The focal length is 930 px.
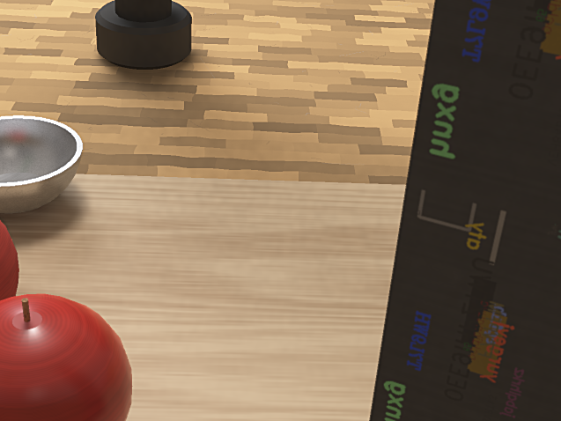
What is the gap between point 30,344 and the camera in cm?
35.6

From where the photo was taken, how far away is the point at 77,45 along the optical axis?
773 millimetres

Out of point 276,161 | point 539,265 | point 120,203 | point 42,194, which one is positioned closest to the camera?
point 539,265

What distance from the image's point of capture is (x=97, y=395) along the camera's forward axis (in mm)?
360

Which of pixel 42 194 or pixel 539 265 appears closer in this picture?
pixel 539 265

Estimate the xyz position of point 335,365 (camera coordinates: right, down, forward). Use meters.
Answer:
(0.027, 0.077, 0.462)

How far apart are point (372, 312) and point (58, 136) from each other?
9.13 inches

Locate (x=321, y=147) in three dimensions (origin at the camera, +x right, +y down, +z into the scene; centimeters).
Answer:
(2.9, -4.4, 65.1)

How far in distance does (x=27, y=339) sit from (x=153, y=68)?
0.416 meters

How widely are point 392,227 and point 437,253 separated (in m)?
0.310

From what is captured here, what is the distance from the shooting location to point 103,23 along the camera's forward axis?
2.400ft

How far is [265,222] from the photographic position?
1.856 ft

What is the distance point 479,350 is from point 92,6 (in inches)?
26.00

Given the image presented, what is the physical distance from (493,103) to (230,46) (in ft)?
1.895

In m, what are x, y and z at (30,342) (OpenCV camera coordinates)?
(-0.096, 0.051, 0.357)

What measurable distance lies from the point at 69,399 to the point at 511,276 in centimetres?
18.2

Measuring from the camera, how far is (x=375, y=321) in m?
0.493

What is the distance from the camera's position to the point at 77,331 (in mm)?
367

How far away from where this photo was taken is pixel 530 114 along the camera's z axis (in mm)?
230

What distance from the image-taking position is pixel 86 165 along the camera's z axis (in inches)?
24.09

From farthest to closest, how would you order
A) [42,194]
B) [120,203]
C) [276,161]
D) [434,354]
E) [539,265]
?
[276,161]
[120,203]
[42,194]
[434,354]
[539,265]

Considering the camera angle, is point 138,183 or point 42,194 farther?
point 138,183

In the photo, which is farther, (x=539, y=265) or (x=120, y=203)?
(x=120, y=203)
